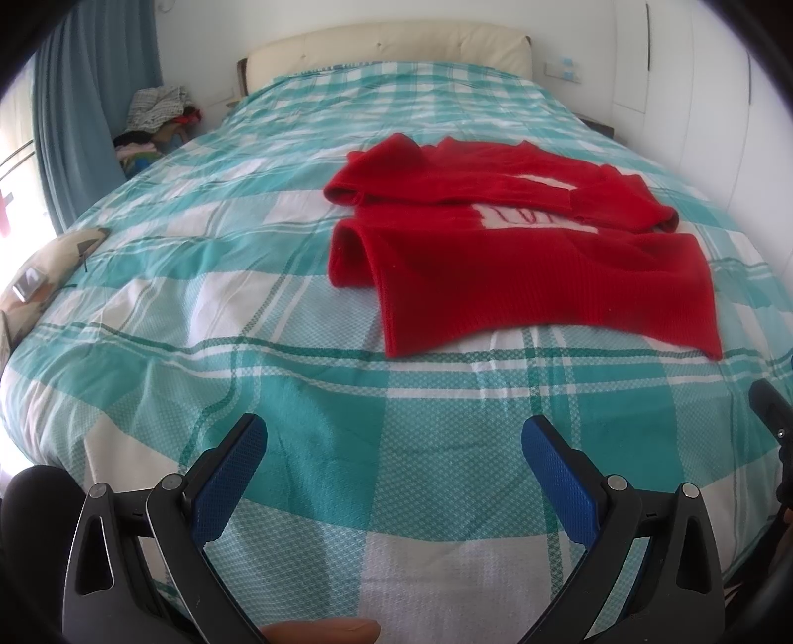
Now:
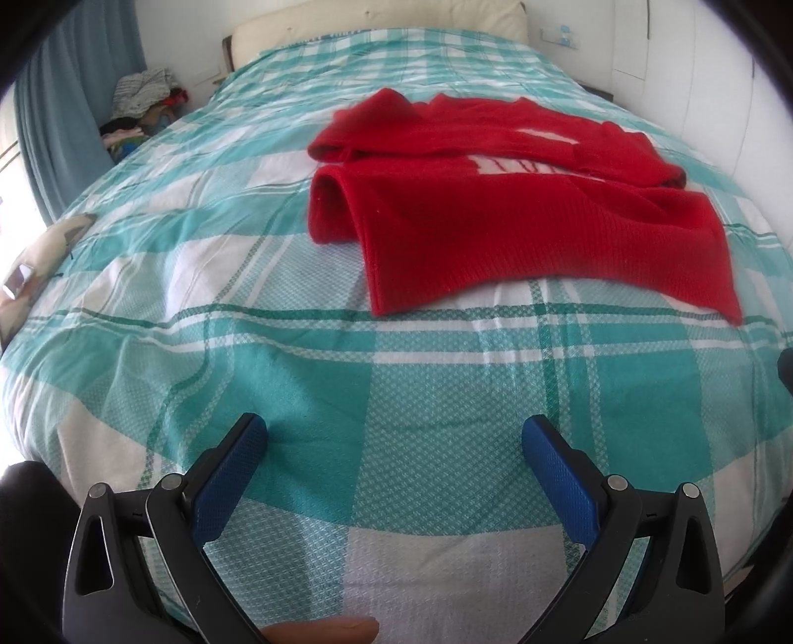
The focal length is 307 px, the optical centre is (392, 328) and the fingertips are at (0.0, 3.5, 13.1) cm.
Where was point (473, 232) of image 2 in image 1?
[475, 285]
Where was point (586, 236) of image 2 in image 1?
[575, 287]
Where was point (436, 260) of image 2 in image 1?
[442, 310]
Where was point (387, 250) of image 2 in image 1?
[400, 300]
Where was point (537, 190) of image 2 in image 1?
[533, 244]
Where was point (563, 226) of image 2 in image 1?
[555, 278]
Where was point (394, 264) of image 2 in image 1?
[407, 314]
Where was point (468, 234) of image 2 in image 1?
[471, 287]
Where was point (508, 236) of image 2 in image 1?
[506, 288]
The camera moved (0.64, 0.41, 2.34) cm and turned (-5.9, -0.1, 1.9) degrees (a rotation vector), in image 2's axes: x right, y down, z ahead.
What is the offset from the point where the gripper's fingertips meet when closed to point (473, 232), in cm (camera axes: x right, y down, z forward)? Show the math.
In image 1: (475, 285)
Lens distortion: too large to triangulate
Depth ≈ 14.9 cm
Right of the camera ≈ 4.2 cm
Down from the camera ≈ -5.0 cm
Offset = (right, down, depth) - fingertips = (4.2, -5.0, 14.9) - (0.0, 3.5, 13.1) = (4.2, -8.5, 1.8) cm
If I closed now, would that point be between the fingertips? no
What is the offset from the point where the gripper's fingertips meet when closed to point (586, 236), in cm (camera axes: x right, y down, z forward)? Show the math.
In image 1: (575, 287)
Lens distortion: too large to triangulate
Depth ≈ 14.1 cm
Right of the camera ≈ 10.8 cm
Down from the camera ≈ -5.2 cm
Offset = (right, down, depth) - fingertips = (10.8, -5.2, 14.1) - (0.0, 3.5, 13.1) = (10.8, -8.7, 1.0) cm
If I closed now, would that point be between the fingertips? no
